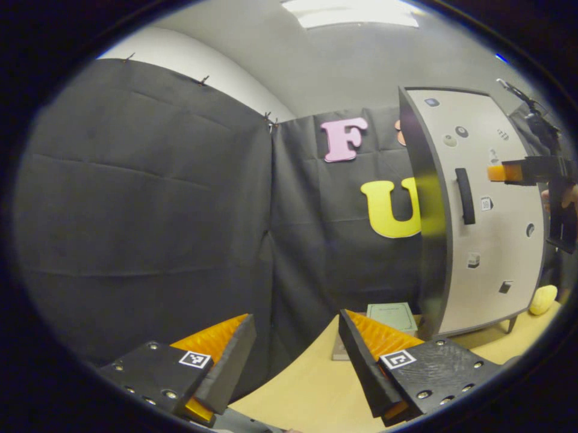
Q1. Need to know if the point at 406,134 is further from the camera than the point at 437,128. True or false?
A1. True.

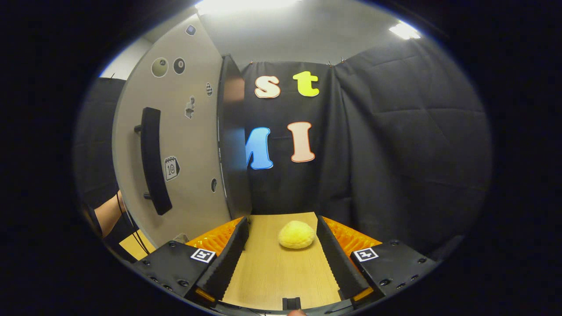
Q2. Need to know if the point at 228,64 is further from the camera than the point at 270,185. True or false?
A2. False.

